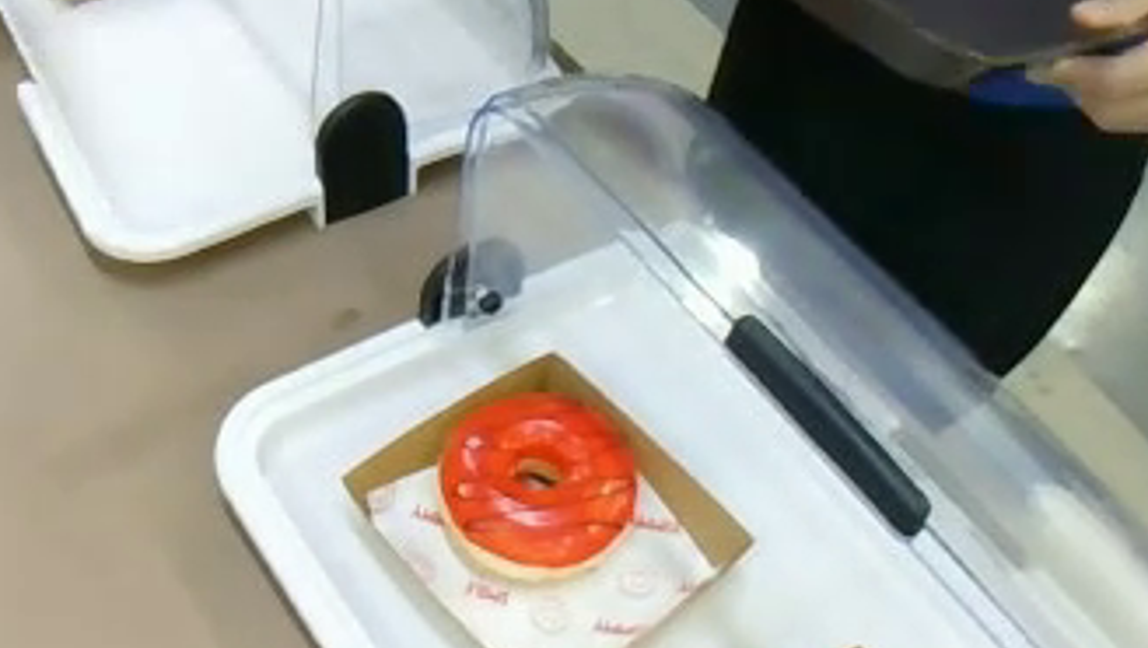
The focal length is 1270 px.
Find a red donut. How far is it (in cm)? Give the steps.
Position in the image: (537, 471)
Opposite edges: (442, 486), (635, 486)
Size in the image = 635 − 442 = 193 px
True size ≈ 8.6 cm
Distance = focal length × true size ÷ size in the image = 1270 × 8.6 ÷ 193 = 56.6 cm
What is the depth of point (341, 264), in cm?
67.1
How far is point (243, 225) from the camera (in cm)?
64.4
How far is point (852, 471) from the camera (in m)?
0.406
